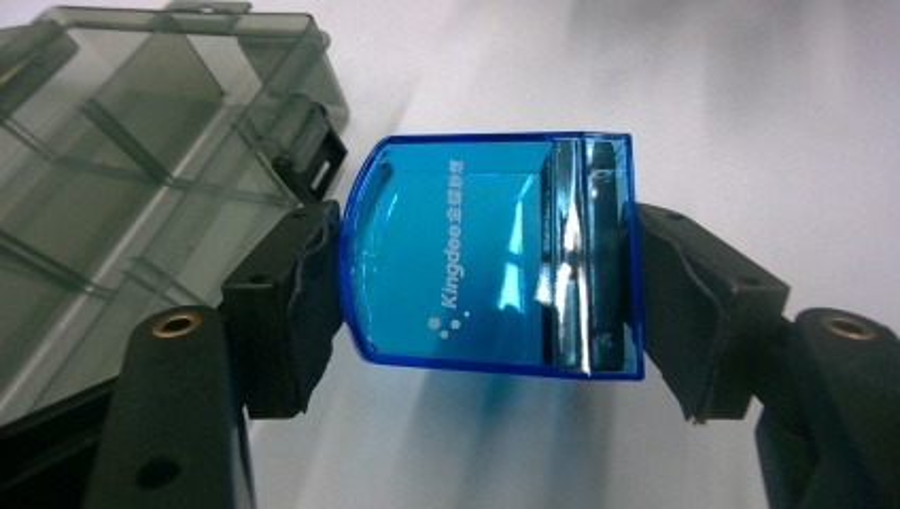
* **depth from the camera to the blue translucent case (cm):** 9
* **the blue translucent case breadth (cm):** 6
